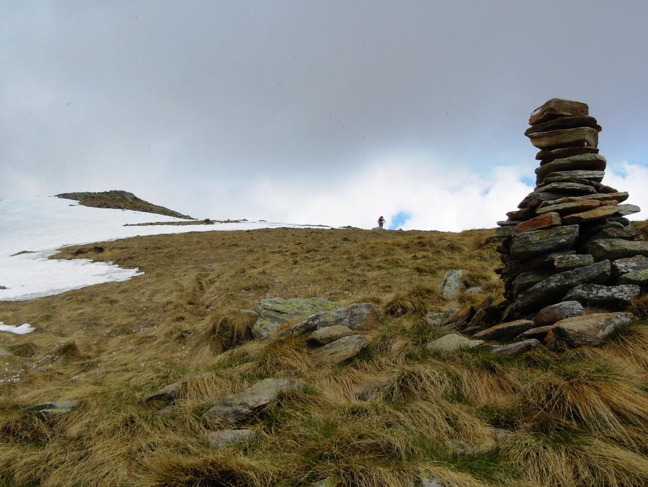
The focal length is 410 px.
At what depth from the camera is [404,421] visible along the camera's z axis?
455 cm

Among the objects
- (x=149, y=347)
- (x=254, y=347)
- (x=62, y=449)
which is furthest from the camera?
(x=149, y=347)

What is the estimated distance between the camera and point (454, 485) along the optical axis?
10.7ft

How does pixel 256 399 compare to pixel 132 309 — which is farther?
pixel 132 309

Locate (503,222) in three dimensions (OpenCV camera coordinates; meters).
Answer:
(3.95, -0.44, 8.79)

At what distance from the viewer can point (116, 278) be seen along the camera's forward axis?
1832 centimetres

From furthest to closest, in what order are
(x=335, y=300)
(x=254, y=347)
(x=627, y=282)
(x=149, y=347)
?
(x=335, y=300) > (x=149, y=347) > (x=254, y=347) > (x=627, y=282)

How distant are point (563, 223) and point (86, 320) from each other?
13.5 meters

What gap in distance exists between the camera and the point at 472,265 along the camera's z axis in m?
14.6

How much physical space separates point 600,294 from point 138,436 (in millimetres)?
7071

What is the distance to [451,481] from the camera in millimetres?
3307

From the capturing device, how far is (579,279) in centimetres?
654

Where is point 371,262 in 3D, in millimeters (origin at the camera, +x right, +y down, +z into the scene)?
(1897, 797, 16124)

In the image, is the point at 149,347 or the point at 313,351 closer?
the point at 313,351

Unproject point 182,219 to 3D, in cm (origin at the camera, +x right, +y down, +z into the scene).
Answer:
(-1509, -244, 4380)

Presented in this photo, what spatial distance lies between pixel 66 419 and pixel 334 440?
4151mm

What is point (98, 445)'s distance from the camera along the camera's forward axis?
4.81m

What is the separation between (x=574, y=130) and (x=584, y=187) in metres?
1.18

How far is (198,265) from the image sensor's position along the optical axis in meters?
19.4

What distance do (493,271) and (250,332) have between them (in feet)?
27.4

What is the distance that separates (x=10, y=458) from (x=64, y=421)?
901 mm

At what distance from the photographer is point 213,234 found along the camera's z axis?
28778mm

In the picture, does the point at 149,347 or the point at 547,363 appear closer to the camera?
the point at 547,363
